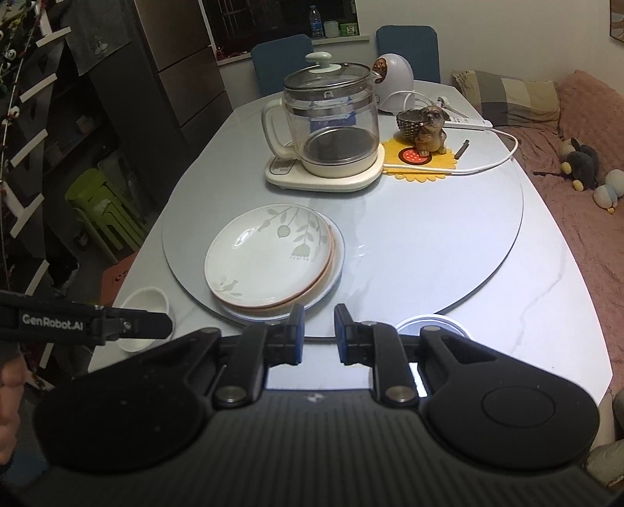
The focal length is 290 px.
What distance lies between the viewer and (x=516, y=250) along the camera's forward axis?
38.2cm

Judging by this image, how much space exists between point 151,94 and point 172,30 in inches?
14.81

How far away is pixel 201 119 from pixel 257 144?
38.94 inches

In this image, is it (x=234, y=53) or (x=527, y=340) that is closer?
(x=527, y=340)

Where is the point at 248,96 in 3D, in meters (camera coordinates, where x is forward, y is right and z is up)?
(1.703, -0.445, 0.939)

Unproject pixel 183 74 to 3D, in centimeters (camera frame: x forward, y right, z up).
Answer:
(125.1, -70.8, 88.6)

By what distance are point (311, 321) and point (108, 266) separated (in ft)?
5.896

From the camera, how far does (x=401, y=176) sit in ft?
1.702

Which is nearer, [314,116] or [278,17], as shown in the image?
[314,116]

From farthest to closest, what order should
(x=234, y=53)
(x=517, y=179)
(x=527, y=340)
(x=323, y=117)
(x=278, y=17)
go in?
1. (x=234, y=53)
2. (x=278, y=17)
3. (x=517, y=179)
4. (x=323, y=117)
5. (x=527, y=340)

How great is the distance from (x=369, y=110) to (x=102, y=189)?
1572mm

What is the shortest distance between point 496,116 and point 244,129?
4.423 feet

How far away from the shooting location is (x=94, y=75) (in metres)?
1.089

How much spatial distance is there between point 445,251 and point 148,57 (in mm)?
1488

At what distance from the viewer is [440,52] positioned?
1327 millimetres

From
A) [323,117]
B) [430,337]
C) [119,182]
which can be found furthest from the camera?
[119,182]

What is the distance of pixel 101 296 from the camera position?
134.2cm

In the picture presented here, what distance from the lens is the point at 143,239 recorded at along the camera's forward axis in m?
1.620

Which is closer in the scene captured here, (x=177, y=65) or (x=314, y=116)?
(x=314, y=116)

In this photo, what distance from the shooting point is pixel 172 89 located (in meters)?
1.200

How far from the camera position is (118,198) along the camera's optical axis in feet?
4.689

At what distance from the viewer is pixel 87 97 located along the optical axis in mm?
1565

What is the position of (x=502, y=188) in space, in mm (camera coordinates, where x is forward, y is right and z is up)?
(460, 352, 98)
